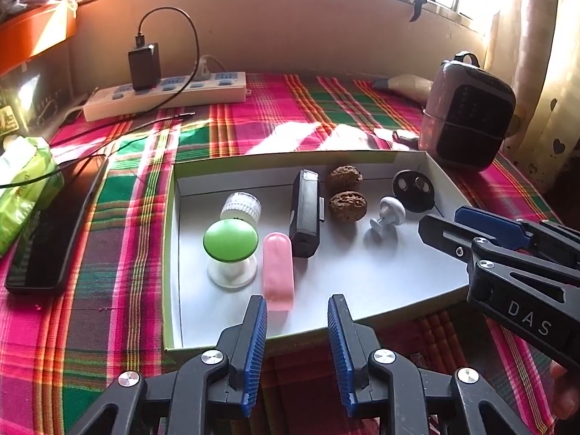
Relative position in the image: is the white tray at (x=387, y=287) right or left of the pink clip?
right

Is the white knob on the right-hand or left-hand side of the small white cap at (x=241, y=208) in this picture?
right

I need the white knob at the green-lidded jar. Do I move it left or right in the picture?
left

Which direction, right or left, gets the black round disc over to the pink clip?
left

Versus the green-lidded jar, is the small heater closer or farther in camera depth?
farther

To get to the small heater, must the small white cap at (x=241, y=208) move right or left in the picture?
right

